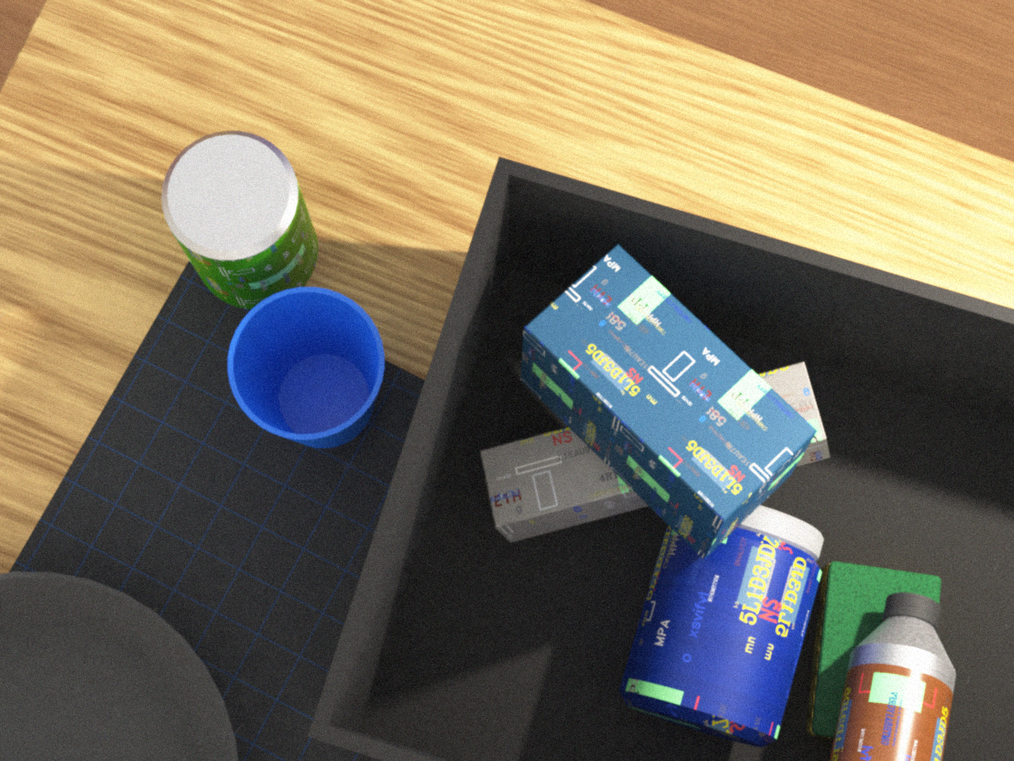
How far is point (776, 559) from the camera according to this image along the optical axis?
2.901 ft

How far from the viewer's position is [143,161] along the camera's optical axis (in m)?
1.027

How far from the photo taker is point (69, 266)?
101.2cm

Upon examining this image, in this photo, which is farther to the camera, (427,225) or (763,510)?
(427,225)

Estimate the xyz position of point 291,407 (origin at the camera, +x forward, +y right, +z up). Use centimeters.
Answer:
(98.8, -12.7, -1.6)

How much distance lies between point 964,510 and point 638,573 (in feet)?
0.637

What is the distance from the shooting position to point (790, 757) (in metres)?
0.946

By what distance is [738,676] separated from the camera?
87.0cm

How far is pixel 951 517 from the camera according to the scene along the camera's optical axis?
0.976 m

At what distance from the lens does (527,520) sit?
0.910 metres

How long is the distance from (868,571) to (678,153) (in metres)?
0.278

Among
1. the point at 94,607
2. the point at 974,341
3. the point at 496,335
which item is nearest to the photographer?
the point at 974,341

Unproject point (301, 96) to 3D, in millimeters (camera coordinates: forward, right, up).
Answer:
(1036, -127, 175)

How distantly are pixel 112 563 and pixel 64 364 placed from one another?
124 millimetres

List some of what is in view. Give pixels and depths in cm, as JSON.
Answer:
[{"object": "jar", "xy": [726, 629], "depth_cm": 87.4}, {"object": "can", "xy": [240, 217], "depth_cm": 90.3}]

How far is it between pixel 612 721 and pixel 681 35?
1045 mm

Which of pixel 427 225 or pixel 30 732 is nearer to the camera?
pixel 30 732

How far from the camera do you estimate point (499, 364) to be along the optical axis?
99.5cm
